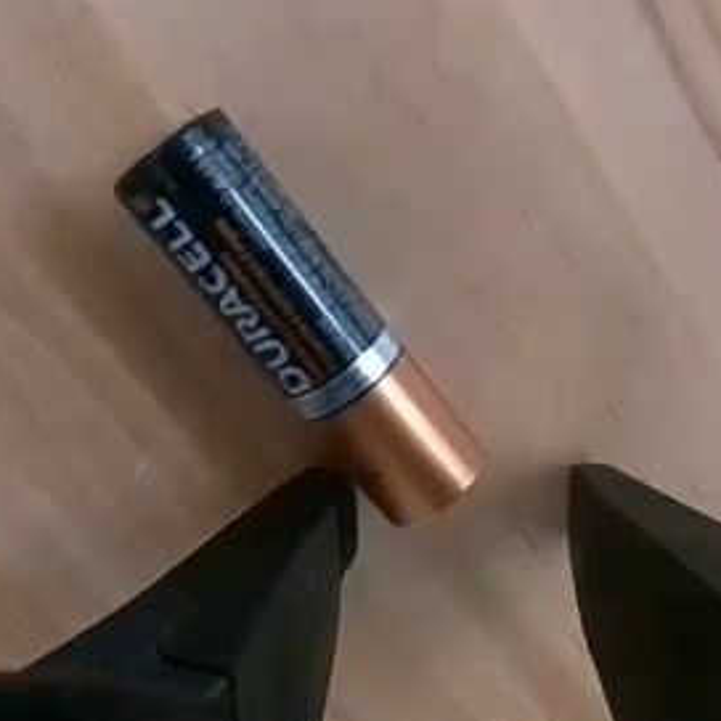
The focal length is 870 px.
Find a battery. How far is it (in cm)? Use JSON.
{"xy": [292, 335], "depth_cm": 8.9}
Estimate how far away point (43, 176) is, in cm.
9.6
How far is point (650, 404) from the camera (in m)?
0.11
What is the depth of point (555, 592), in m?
0.12
